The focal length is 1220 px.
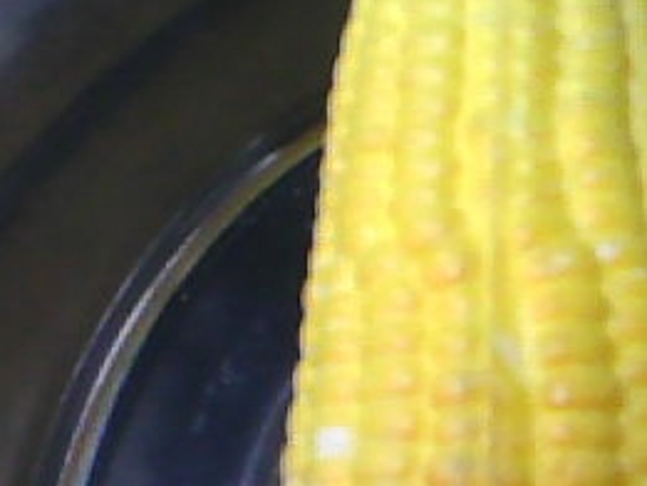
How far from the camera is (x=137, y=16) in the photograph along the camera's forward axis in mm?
188

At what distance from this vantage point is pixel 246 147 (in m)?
0.207

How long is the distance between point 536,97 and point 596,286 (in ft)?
0.060

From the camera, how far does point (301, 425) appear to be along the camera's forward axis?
0.103m

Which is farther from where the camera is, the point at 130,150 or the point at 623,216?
the point at 130,150

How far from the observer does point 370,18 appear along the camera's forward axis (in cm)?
11.8

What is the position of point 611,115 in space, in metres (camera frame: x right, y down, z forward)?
(0.025, -0.011, 0.105)

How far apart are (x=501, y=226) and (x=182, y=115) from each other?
4.31 inches

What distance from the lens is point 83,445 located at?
0.201 meters

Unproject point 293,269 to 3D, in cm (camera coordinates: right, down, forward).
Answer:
(-0.5, 0.4, 20.8)

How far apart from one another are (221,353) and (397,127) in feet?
0.342

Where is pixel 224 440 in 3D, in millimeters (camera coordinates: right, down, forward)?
(-16, 32, 204)

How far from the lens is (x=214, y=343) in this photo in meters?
0.206

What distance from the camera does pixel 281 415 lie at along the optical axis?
20.6 cm

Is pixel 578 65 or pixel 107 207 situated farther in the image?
pixel 107 207

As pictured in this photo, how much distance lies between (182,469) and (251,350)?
22 mm

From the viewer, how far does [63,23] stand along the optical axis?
18.3 centimetres

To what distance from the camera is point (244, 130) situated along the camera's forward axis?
0.675 ft

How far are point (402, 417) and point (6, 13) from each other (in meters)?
0.106

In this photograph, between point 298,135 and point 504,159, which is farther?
point 298,135
